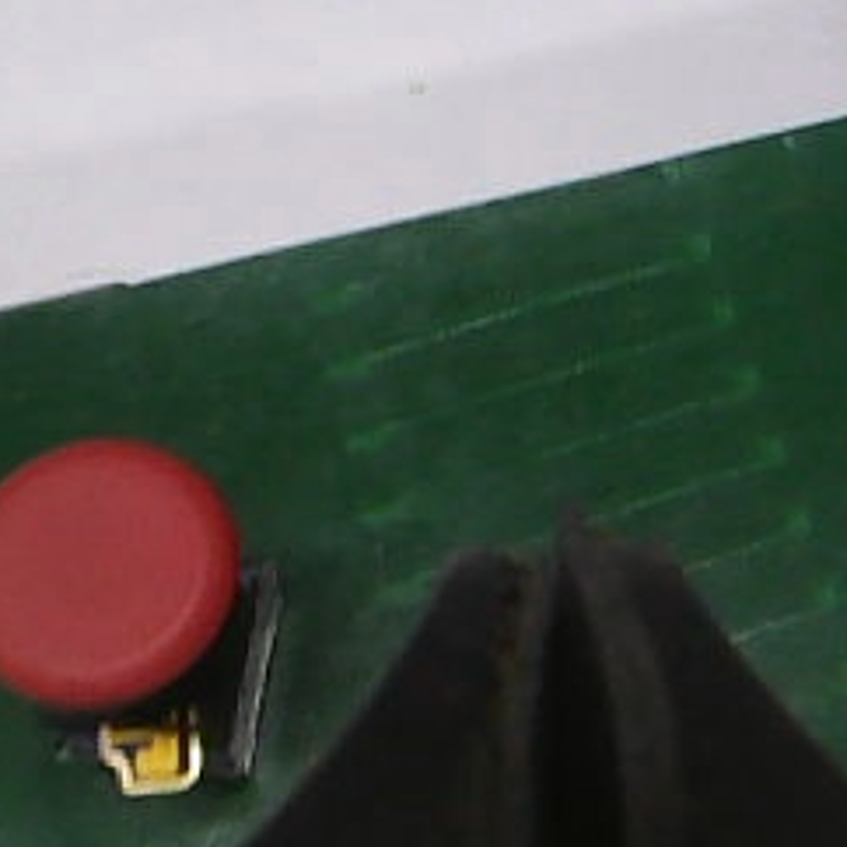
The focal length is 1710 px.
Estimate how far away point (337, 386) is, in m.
0.33
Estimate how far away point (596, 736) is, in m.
0.10
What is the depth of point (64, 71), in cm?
43.2
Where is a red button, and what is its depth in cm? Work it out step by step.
Location: (96, 572)
Endpoints: (3, 479), (191, 667)
Size in pixels = √((191 − 3)² + (667 − 479)²) = 266 px
True size ≈ 4.1 cm
Depth = focal length × true size ÷ size in pixels = 1710 × 4.1 ÷ 266 = 26.4 cm
